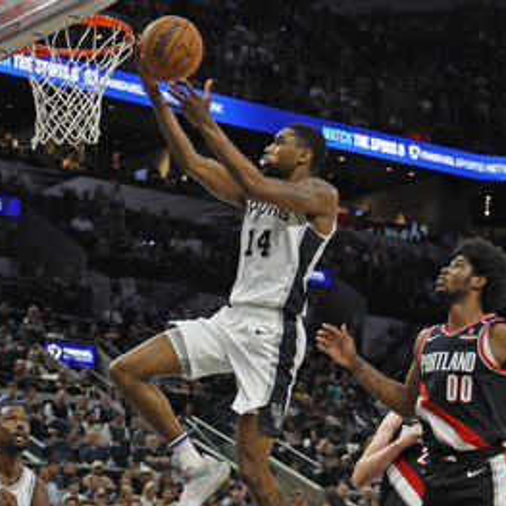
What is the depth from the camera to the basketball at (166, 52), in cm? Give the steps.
Opposite edges: (137, 48), (203, 48)
Physical size across the line of sight ~ 28.5 cm
Size in the image = 203 - 137 = 66 px
Focal length ~ 1310 px
Distance = focal length * physical size / size in the image = 1310 * 28.5 / 66 = 565.7 cm
